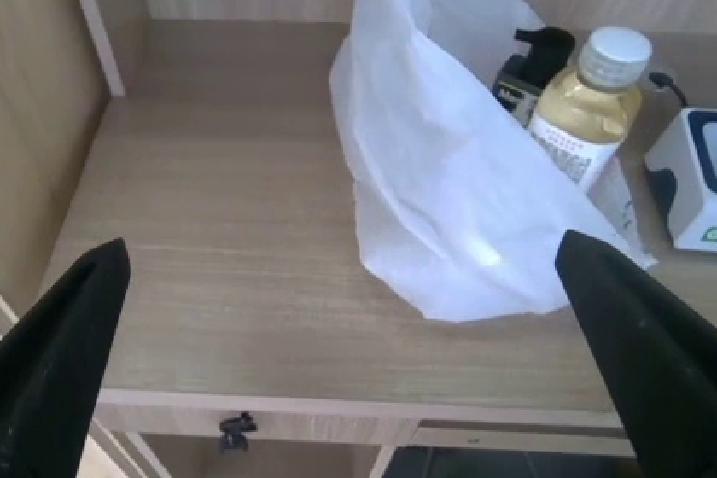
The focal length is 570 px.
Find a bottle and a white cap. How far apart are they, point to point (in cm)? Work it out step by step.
Bottle: at (589, 103), depth: about 38.0 cm
White cap: at (617, 53), depth: about 35.6 cm
Gap across the image: about 2.4 cm
Depth gap = 38.0 - 35.6 = 2.4 cm
Total distance = sqrt(gap across the image^2 + depth gap^2) = sqrt(2.4^2 + 2.4^2) = 3.4 cm
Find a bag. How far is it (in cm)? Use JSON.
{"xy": [472, 205], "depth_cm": 40.6}
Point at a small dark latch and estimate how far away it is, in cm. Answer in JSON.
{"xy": [241, 424], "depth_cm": 45.5}
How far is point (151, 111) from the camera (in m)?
0.587
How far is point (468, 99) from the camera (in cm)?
39.7
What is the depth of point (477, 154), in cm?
39.7
